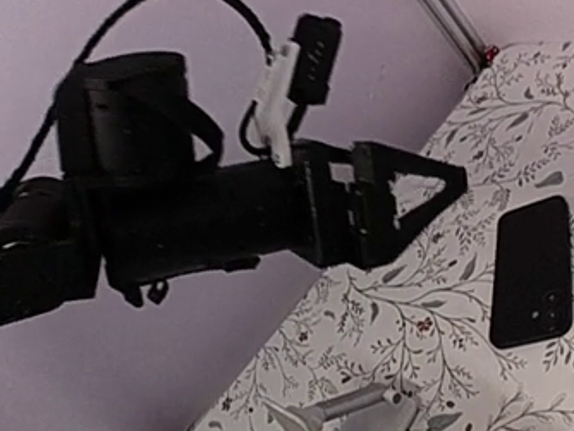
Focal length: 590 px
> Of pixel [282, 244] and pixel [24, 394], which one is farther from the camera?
Pixel [24, 394] is the farther one.
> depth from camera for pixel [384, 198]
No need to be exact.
Roughly 0.31 meters.
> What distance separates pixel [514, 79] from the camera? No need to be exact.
I'd estimate 0.67 meters.
